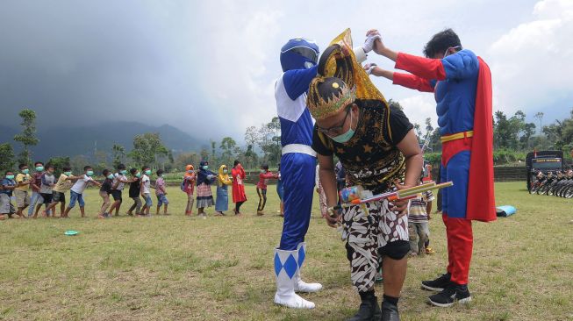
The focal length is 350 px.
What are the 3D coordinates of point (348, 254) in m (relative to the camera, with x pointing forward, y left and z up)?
(2.85, -0.51, -0.77)

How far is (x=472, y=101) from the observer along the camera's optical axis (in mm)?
3184

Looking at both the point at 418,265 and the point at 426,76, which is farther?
the point at 418,265

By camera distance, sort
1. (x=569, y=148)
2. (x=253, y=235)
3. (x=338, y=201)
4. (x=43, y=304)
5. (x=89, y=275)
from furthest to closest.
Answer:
(x=569, y=148)
(x=253, y=235)
(x=89, y=275)
(x=43, y=304)
(x=338, y=201)

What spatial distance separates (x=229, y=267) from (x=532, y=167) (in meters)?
22.0

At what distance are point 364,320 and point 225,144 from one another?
258ft

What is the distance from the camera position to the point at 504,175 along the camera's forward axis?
37.2 meters

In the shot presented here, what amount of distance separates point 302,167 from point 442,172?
1.45 meters

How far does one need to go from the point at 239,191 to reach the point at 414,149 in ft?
33.2

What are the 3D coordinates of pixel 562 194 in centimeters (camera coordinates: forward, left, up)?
(1553, -1230, -150)

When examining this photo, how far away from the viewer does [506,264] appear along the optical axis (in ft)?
14.6

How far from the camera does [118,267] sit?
4.82 meters

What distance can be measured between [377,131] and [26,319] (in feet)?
11.1

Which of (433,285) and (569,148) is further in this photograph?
(569,148)

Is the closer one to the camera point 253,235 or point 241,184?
point 253,235

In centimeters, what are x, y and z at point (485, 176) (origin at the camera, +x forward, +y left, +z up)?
(310, -177, -14)

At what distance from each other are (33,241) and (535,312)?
26.9 feet

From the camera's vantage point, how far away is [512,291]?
339cm

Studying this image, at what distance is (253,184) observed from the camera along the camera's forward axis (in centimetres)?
4366

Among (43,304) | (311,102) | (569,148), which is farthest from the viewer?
(569,148)

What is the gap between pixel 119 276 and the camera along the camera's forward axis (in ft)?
14.3

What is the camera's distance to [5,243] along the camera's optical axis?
6.86m

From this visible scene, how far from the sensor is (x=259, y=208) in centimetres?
1198
